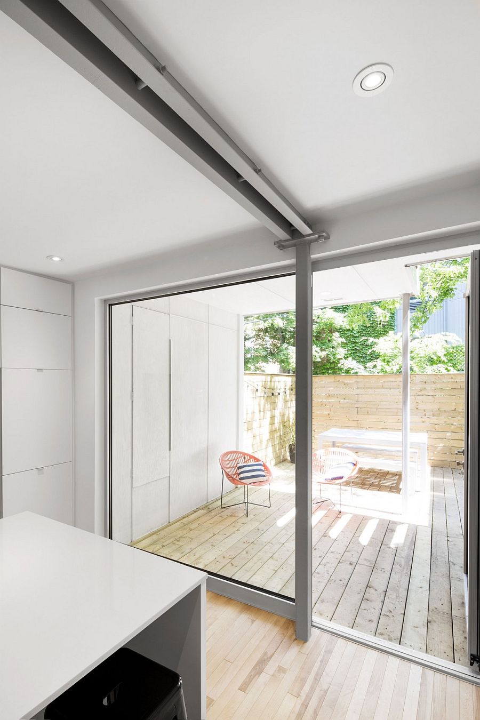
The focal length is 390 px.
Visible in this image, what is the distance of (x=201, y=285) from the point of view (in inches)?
115

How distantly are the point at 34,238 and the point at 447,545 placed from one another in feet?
12.2

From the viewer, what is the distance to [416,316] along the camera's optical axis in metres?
2.87

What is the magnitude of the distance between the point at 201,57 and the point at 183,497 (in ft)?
8.67

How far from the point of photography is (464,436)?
2205 millimetres

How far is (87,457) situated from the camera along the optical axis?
3475mm

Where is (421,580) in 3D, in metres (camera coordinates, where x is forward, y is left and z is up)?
(2.67, -1.25, -1.52)

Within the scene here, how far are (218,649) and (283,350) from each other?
5.65 feet

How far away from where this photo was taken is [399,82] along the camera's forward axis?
1188 millimetres

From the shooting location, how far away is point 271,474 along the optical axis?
8.23 ft

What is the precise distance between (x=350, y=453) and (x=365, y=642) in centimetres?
108

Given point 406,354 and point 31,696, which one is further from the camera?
point 406,354

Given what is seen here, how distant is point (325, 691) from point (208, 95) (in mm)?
2529

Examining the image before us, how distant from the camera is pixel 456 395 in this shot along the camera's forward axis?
2648 mm

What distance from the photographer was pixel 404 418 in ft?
9.93

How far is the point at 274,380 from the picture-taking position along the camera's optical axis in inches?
97.9

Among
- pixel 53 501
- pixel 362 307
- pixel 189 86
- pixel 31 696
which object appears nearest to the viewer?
pixel 31 696

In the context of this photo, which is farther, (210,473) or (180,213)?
(210,473)

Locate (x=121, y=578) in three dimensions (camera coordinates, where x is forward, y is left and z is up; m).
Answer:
(1.32, 0.40, -0.75)

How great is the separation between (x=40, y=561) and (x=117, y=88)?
1.60 metres

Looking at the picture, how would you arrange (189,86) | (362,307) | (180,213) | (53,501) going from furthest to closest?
(53,501)
(362,307)
(180,213)
(189,86)

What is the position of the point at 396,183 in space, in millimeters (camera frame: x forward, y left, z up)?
(1808, -730, 827)

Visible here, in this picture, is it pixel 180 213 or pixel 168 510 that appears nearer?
pixel 180 213
